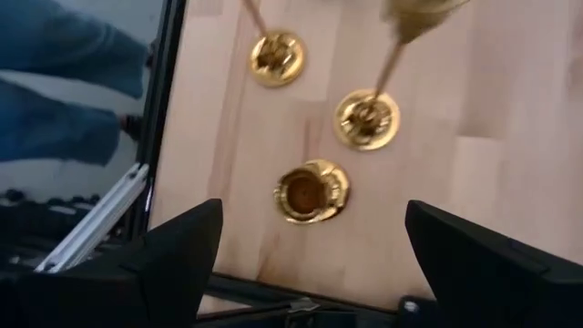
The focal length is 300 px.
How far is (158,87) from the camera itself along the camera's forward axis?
362mm

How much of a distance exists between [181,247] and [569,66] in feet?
1.29

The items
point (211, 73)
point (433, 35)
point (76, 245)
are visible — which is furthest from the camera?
point (211, 73)

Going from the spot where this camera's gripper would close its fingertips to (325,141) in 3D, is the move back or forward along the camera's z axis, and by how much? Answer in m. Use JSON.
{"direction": "forward", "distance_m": 0.217}

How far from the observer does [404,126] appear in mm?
313

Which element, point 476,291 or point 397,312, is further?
point 397,312

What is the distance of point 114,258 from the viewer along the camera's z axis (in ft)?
0.21

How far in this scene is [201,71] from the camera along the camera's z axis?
35.7 centimetres

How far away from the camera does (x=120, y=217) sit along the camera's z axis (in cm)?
33.3

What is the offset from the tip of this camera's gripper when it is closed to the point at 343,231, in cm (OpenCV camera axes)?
(4.7, 5.6, 20.7)

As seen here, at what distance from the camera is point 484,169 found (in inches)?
11.73

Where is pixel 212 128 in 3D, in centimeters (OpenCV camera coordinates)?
(-9.2, -3.9, 34.9)

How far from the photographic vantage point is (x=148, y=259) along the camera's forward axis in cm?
6.2

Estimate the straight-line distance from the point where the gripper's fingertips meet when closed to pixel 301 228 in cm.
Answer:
22.1

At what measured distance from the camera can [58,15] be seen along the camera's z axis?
2.236 ft

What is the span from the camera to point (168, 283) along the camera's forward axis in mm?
69

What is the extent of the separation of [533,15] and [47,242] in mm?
609

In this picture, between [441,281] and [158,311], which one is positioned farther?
[441,281]

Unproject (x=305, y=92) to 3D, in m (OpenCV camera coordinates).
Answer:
(0.017, -0.078, 0.333)

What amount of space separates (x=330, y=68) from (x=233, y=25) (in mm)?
130

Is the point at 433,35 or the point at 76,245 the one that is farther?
the point at 433,35

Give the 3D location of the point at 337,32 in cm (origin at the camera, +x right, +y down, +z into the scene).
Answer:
(5.3, -14.6, 33.2)

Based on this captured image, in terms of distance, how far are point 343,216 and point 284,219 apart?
65 millimetres

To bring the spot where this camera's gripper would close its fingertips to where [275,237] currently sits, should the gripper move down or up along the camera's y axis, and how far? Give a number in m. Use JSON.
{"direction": "down", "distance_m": 0.065}

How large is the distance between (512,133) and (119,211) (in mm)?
422

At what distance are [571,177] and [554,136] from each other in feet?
0.14

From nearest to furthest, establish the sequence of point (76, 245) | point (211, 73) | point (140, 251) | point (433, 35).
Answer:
1. point (140, 251)
2. point (76, 245)
3. point (433, 35)
4. point (211, 73)
